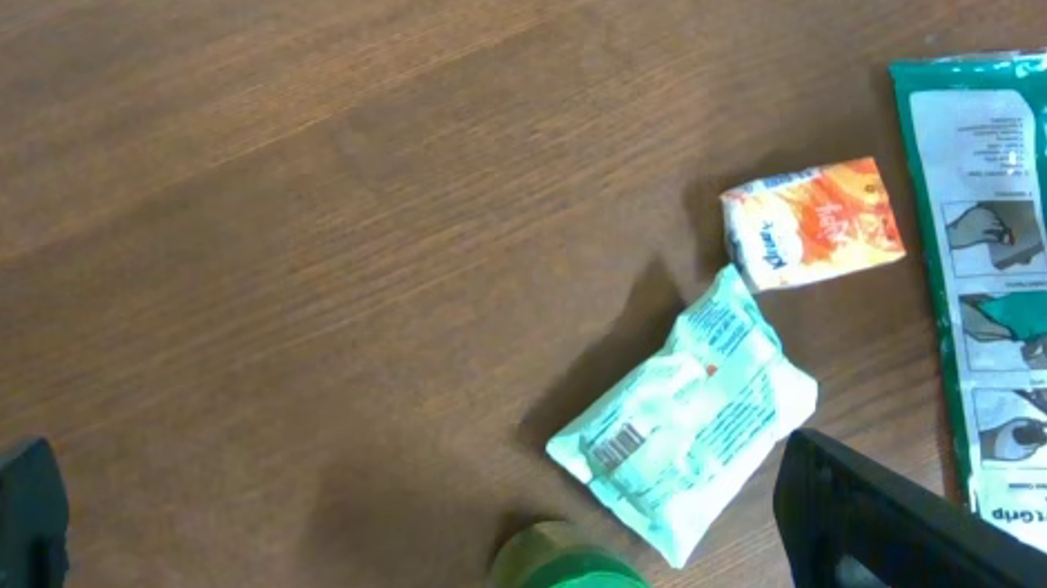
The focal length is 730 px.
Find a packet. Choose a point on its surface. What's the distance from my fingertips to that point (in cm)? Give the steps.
Where the fingertips would meet: pixel (419, 477), depth ≈ 9.5 cm
Packet: pixel (662, 448), depth ≈ 34.1 cm
Forward = object depth - fingertip depth = 34.1 - 9.5 = 24.6 cm
Right of the fingertips ≈ 11.3 cm
Down from the fingertips ≈ 7.4 cm
Distance = √(forward² + right² + down²) = √(24.6² + 11.3² + 7.4²) = 28.1 cm
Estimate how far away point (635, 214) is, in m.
0.39
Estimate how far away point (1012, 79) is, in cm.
39.2
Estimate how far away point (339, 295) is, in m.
0.38
